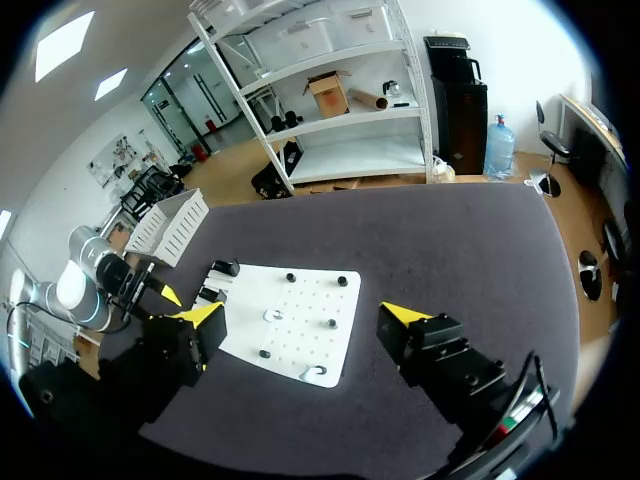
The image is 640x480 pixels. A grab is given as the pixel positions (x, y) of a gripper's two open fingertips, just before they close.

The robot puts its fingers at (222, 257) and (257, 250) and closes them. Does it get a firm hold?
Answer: No

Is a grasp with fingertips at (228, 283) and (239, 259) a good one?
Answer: Yes

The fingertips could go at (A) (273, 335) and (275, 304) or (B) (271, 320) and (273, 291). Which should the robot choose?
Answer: A

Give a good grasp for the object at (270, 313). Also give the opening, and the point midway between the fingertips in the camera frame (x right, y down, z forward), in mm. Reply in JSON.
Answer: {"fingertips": [[276, 333], [278, 305]], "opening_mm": 42, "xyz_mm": [-40, 118, 271]}

